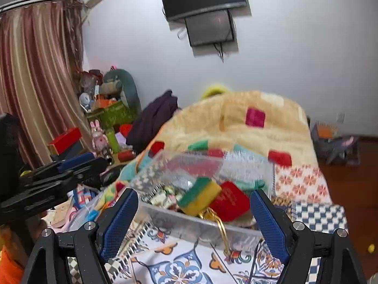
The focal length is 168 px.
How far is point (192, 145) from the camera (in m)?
0.673
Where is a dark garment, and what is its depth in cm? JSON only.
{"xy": [154, 118], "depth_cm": 92.7}
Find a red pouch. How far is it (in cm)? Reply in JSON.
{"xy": [232, 199], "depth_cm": 24.7}
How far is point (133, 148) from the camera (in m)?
1.018
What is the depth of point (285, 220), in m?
0.075
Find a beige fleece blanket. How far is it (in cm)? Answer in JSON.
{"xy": [252, 132], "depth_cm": 64.2}
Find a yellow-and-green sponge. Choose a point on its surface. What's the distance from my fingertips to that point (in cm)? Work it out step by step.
Where the fingertips would meet: pixel (194, 195), depth ≈ 12.9 cm
Yellow-and-green sponge: pixel (199, 195), depth ≈ 24.5 cm
Ahead = object depth - fingertip depth = 24.5 - 12.9 = 11.6 cm
Right of the fingertips ≈ 0.9 cm
Down from the fingertips ≈ 3.4 cm
Total distance = √(ahead² + right² + down²) = √(11.6² + 0.9² + 3.4²) = 12.1 cm
